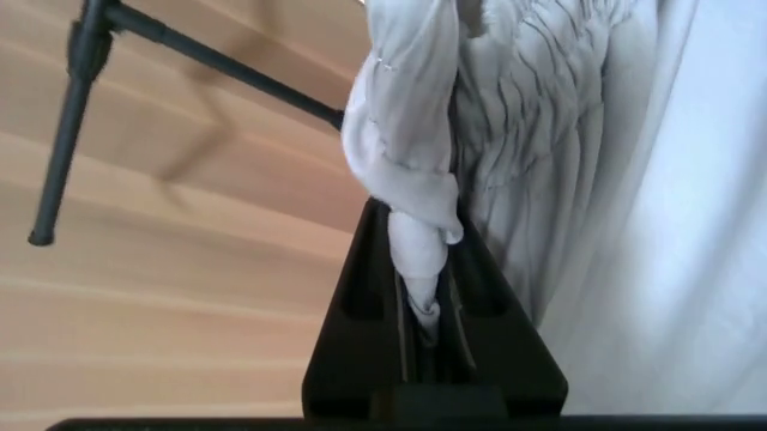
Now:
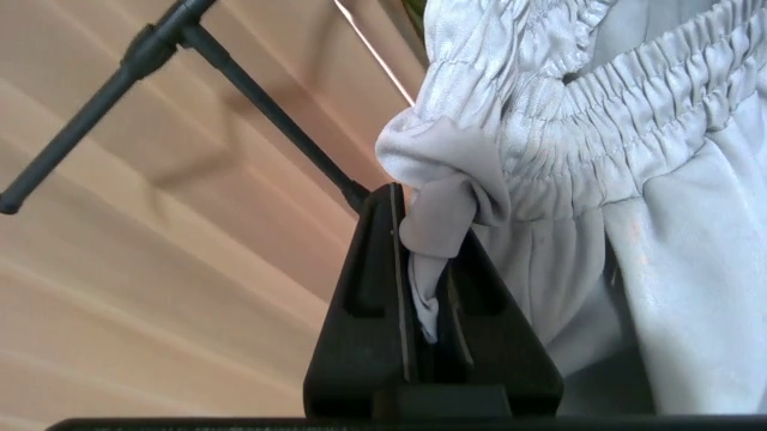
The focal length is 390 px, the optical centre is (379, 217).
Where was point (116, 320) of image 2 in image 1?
[187, 309]
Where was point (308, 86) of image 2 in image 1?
[269, 32]
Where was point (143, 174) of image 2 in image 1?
[149, 173]
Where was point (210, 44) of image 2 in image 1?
[140, 20]
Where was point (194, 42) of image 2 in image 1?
[124, 23]
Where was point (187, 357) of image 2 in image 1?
[261, 323]
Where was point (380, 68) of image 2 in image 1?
out of view
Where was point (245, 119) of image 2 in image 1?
[218, 87]
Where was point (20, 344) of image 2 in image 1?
[121, 350]
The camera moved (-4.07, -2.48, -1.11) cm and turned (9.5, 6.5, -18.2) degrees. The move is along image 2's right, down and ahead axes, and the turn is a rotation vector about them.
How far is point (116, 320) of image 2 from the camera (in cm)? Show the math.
Match in image 1: (187, 309)
Lens distortion: small
Without the rotation = (187, 309) rotated by (-9.5, -6.5, 18.2) degrees = (86, 307)
Shift in x = 86 - 116 = -30 px
Pixels from centre = 86 - 379 = -293 px
Depth = (focal length * move right - pixels from centre * move ahead) / shift = (390 * (-4.07) - (-293) * (-1.11)) / (-30) = (-1587.3 - 325.23) / (-30) = -1912.53 / (-30) = 63.8 cm
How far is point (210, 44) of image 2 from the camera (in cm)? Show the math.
Match in image 1: (140, 20)
Lens distortion: small
Without the rotation = (140, 20) rotated by (-9.5, -6.5, 18.2) degrees = (163, 16)
Shift in x = 163 - 210 = -47 px
Pixels from centre = 163 - 379 = -216 px
Depth = (focal length * move right - pixels from centre * move ahead) / shift = (390 * (-4.07) - (-216) * (-1.11)) / (-47) = (-1587.3 - 239.76) / (-47) = -1827.06 / (-47) = 38.9 cm
